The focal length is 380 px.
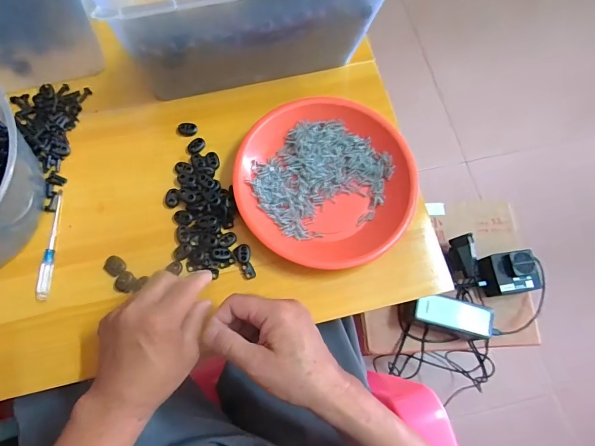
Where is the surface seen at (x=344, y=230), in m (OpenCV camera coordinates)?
(0.049, 0.010, 0.425)

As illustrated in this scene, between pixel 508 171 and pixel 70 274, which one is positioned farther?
pixel 508 171

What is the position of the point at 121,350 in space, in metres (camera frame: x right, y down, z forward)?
(-0.148, 0.107, 0.293)

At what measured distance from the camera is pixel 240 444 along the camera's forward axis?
0.396 metres

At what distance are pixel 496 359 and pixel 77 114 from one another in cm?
99.9

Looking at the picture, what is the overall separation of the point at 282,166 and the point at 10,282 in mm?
318

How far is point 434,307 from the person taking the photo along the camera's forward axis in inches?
25.00

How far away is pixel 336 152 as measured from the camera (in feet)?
1.463

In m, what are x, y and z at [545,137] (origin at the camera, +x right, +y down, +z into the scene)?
(0.955, -0.323, 1.607)

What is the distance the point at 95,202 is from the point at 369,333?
486mm

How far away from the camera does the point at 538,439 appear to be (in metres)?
0.882

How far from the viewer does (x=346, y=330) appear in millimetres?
466

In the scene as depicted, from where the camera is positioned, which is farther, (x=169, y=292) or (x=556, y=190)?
(x=556, y=190)

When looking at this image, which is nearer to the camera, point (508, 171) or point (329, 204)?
point (329, 204)

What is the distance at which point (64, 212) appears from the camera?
15.57 inches

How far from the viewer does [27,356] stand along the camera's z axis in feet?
1.115

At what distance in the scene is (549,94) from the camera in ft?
5.032

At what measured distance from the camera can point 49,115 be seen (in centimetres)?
42.7

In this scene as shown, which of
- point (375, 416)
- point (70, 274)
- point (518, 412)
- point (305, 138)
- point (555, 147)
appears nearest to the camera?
point (375, 416)

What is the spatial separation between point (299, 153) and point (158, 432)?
0.365m

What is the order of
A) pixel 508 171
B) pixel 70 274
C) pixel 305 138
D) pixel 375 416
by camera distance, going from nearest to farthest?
pixel 375 416, pixel 70 274, pixel 305 138, pixel 508 171

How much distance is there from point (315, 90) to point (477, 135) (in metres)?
1.576

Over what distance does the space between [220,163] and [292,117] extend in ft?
0.329
